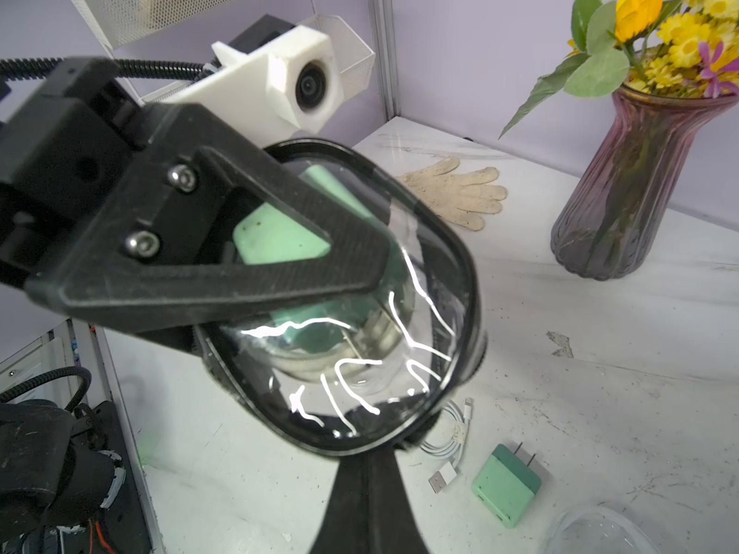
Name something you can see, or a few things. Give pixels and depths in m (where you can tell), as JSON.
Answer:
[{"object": "mint-green charger", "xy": [281, 240], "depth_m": 0.089}, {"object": "coiled white cable", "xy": [449, 431]}, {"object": "black-rimmed clear case", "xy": [407, 360]}, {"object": "blue-green charger", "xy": [507, 484], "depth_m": 0.272}]

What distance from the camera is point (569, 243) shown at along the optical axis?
0.393 metres

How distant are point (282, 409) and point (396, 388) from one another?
0.032 metres

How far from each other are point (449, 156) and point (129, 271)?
61.4cm

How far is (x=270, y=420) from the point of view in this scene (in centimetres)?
8.3

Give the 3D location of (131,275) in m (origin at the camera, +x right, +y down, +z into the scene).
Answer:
(-0.058, 0.000, 0.075)

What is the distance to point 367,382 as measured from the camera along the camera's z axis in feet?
0.280

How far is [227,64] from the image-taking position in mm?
133

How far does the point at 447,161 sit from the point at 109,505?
66.0 cm

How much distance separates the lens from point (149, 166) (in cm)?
8.5

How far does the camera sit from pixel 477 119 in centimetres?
61.6

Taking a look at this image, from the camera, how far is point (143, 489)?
1.132 feet

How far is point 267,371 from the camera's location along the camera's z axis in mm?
90

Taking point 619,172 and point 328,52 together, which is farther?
point 619,172

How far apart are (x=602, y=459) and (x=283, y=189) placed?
363mm

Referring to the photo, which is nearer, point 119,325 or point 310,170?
point 119,325

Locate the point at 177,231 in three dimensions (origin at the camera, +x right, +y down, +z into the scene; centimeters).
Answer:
(-5.5, -1.2, 8.8)

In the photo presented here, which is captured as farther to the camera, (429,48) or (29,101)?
(429,48)
